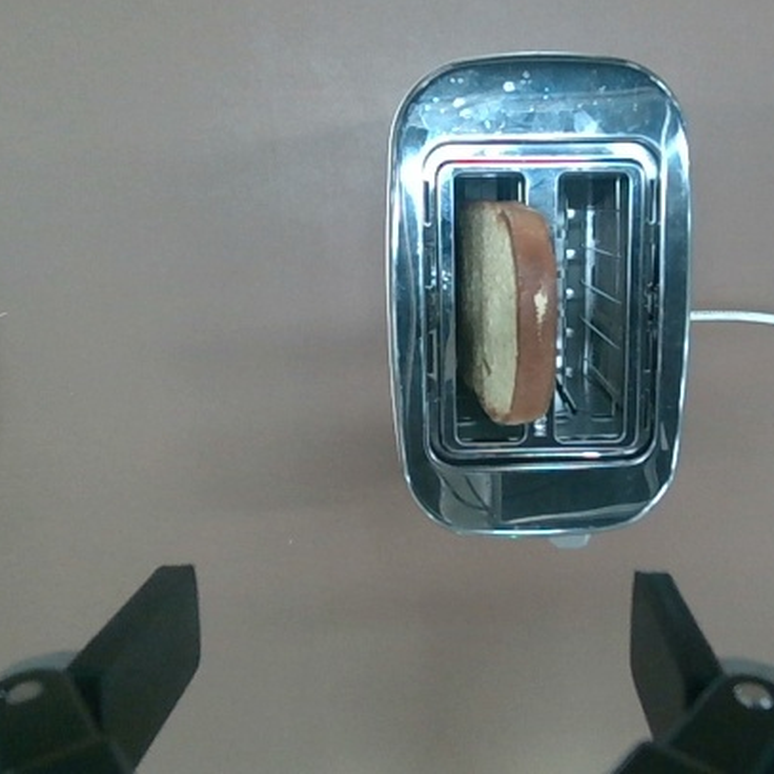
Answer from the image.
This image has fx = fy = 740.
Horizontally, the bread slice at column 508, row 260 is offset from the gripper to the right.
Measured at the fingertips, my distance to the toaster at column 570, row 136 is 25.5 cm.
Measured along the approach axis, the fingertips are short of the bread slice at column 508, row 260 by 17.4 cm.
